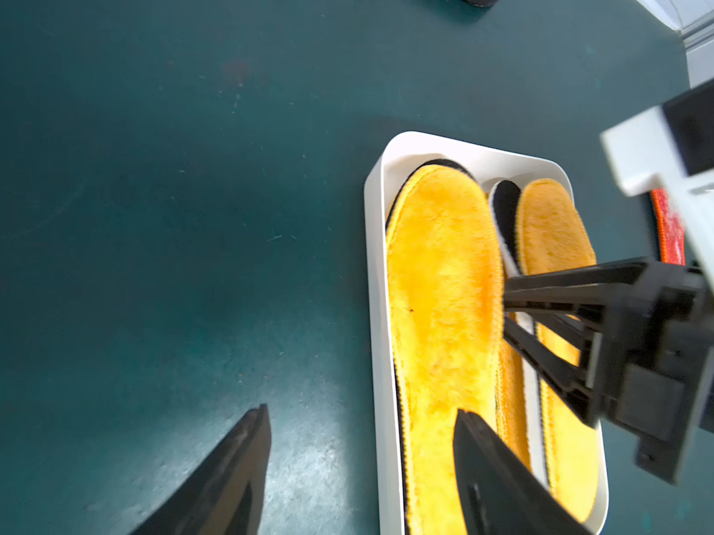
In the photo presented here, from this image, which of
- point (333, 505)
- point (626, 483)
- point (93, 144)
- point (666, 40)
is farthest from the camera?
point (666, 40)

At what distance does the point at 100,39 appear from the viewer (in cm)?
15.4

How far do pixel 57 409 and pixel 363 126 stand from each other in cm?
21.8

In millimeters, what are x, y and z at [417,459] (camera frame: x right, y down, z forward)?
(36, 105, 177)

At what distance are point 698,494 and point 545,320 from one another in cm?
39.8

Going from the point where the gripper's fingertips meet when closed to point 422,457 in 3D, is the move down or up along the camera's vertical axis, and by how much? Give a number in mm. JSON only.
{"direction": "down", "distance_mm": 57}

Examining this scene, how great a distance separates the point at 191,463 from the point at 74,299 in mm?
93

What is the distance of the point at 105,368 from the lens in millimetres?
145

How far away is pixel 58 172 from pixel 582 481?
14.35 inches

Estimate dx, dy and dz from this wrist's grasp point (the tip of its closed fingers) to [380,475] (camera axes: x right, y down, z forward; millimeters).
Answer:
(13, 73, 93)

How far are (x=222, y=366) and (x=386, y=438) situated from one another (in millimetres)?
101

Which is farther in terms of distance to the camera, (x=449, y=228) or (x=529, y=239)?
(x=529, y=239)

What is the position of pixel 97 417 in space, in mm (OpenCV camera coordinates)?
(-119, 64, 142)

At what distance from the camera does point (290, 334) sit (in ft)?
0.589

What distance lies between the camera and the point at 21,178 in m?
0.138

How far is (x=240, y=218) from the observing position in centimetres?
17.4

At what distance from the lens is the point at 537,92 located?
0.298 meters

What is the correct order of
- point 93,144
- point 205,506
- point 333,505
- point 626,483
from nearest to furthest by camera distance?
point 205,506 → point 93,144 → point 333,505 → point 626,483

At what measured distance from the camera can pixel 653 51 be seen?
0.424m

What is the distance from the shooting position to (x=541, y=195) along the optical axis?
23.7cm

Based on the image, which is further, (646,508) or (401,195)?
(646,508)

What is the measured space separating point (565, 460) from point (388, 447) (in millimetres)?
136

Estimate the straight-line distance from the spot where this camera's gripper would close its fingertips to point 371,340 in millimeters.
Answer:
102

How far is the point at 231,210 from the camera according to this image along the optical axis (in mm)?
172

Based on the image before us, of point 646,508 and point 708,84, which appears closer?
point 708,84

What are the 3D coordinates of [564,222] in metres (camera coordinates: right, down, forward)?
(0.169, -0.035, 0.238)

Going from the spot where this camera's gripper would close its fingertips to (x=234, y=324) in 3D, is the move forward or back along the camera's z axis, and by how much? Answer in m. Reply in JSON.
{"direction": "forward", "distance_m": 0.072}
